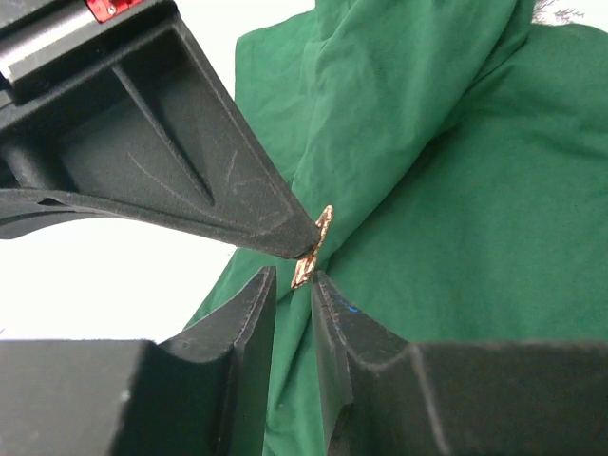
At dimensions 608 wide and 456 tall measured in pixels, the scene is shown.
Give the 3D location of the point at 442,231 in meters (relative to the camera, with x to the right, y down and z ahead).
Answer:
(0.101, 0.000, 0.259)

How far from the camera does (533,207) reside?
0.23m

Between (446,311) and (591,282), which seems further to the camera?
(446,311)

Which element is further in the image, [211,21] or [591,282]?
[211,21]

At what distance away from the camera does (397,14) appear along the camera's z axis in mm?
243

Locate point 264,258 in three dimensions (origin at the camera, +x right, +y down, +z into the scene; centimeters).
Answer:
(-2.7, 2.3, 31.9)

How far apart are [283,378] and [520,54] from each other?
27.6cm

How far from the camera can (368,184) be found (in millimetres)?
251

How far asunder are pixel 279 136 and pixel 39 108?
0.869ft

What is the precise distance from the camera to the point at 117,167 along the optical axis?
0.12 metres

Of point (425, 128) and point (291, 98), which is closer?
point (425, 128)

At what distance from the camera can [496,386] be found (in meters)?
0.03

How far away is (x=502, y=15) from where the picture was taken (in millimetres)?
198

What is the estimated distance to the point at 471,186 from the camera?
25.2cm

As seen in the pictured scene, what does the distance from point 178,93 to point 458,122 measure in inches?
8.07

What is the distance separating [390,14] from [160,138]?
0.661ft

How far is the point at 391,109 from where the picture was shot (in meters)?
0.24
